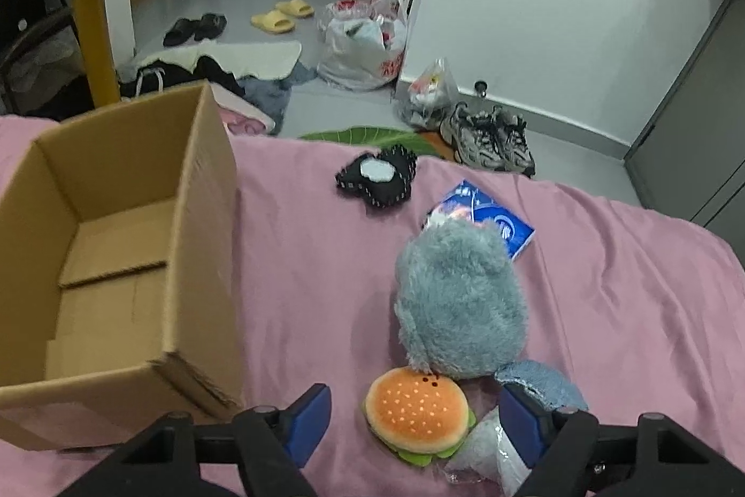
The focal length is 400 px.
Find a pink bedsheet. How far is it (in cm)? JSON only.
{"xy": [635, 287], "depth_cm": 31.7}
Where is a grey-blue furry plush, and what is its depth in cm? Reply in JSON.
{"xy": [460, 302], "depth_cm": 19.4}
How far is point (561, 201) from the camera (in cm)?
36.3
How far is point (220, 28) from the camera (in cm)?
126.8
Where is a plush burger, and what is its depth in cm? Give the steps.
Position in the image: (416, 410)
Opposite edges: (379, 376), (457, 448)
Span in pixels = √((457 − 379)² + (448 − 376)²) = 106 px
Real span ≈ 5.9 cm
Depth = focal length × real span ÷ span in pixels = 400 × 5.9 ÷ 106 = 22.3 cm
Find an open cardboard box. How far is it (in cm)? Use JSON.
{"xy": [100, 271], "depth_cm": 22.3}
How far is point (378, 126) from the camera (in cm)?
111.3
